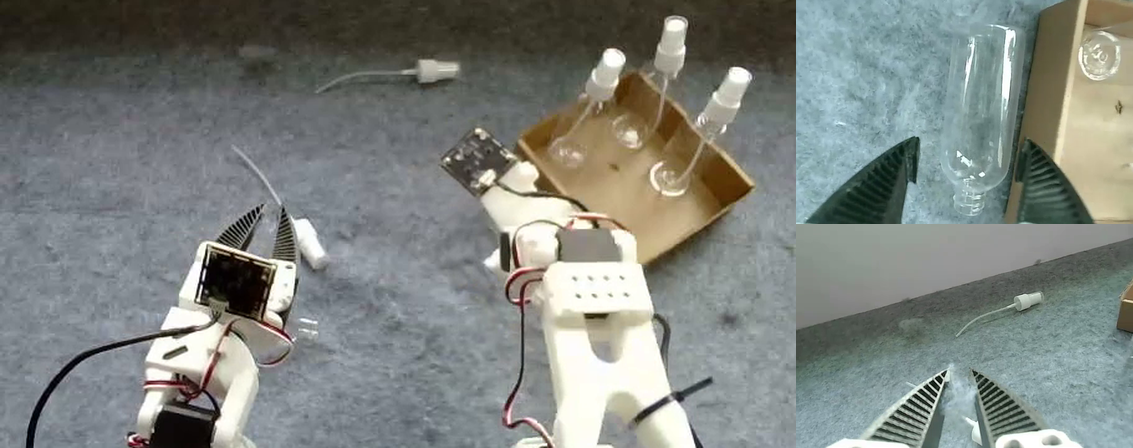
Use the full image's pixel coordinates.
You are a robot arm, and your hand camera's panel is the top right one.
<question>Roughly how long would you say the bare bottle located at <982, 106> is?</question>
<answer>~130 millimeters</answer>
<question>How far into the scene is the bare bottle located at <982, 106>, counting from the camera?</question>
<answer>~188 millimeters</answer>
